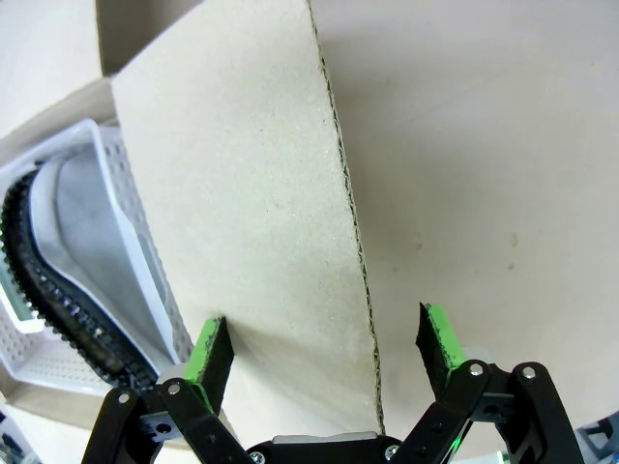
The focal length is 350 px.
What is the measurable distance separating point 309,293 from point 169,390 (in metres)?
0.057

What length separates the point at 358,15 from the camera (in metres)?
0.204

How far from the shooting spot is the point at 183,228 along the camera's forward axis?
13.4 cm

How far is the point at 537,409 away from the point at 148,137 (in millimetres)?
162

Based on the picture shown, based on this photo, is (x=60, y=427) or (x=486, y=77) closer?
(x=486, y=77)

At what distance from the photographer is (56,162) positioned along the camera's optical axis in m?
0.251

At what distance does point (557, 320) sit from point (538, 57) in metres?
0.224

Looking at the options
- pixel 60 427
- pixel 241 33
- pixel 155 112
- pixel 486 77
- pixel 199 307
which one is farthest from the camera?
pixel 60 427

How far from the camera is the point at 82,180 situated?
0.261m

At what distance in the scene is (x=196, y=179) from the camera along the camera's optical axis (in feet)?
0.404

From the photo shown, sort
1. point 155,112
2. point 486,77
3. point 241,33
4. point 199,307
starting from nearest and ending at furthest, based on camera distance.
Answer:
point 241,33 → point 155,112 → point 199,307 → point 486,77

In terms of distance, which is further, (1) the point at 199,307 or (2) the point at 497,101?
(2) the point at 497,101

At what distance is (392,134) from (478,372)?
17.6 cm

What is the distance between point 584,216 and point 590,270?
5.3 cm

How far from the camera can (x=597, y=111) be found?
0.195 meters

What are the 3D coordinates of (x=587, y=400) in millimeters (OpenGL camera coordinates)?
(326, -187, -290)

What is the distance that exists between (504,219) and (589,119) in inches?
4.39

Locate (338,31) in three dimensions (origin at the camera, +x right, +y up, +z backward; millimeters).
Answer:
(19, 142, -210)

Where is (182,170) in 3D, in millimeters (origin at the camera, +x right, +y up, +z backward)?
(-48, 26, -125)

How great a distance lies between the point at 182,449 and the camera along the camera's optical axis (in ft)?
0.711

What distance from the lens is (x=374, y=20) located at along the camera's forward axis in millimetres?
204

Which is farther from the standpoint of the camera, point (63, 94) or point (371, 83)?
point (371, 83)

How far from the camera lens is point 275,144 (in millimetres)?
106
